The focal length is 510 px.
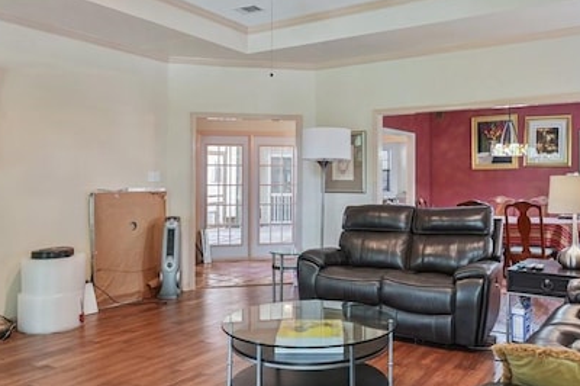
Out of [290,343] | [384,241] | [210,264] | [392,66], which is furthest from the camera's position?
[210,264]

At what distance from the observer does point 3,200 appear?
15.2ft

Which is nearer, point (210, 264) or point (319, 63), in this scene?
point (319, 63)

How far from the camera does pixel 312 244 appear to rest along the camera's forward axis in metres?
6.43

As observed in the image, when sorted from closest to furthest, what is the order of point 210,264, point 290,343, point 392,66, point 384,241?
point 290,343
point 384,241
point 392,66
point 210,264

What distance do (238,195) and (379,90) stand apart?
338 cm

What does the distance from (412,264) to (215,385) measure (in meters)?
2.00

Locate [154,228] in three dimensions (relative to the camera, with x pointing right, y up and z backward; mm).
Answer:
(-1482, -390, -5813)

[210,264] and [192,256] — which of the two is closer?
[192,256]

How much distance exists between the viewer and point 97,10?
4351mm

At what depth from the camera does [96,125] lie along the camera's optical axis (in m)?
5.37

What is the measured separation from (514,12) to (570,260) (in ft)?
6.71

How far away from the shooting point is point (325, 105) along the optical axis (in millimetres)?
6317

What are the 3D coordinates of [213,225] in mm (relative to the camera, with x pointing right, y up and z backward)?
(-1204, -521, -8383)

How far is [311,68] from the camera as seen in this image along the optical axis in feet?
20.7

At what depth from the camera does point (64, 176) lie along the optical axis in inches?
201

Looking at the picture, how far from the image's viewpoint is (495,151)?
28.7 feet

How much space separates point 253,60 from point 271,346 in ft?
13.4

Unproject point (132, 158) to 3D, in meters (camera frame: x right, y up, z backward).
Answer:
(-1.70, 0.37, -5.74)

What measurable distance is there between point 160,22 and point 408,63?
2.65m

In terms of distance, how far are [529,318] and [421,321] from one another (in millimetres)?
808

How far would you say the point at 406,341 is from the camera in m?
3.96

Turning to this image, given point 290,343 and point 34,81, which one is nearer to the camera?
point 290,343
